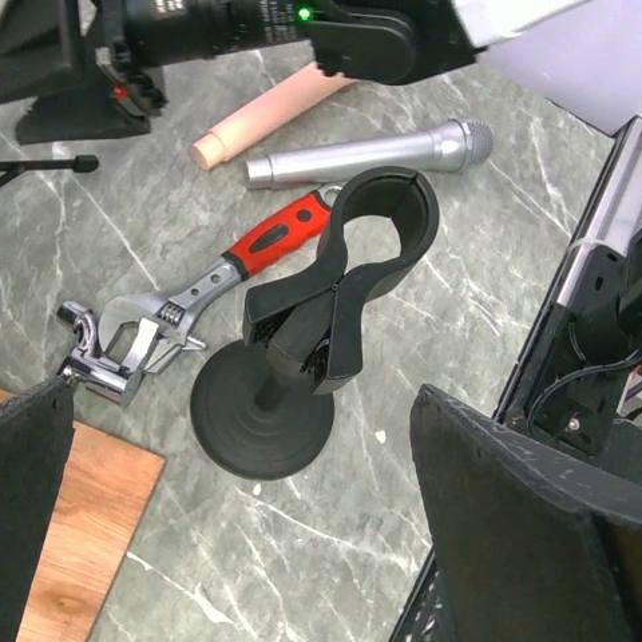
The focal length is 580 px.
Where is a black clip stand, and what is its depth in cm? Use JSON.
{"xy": [284, 413], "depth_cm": 43.3}
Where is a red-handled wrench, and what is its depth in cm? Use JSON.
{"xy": [173, 306], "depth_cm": 45.2}
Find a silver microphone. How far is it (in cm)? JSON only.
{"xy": [452, 146], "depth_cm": 52.7}
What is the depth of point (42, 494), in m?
0.13
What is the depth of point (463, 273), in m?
0.52
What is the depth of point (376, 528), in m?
0.43
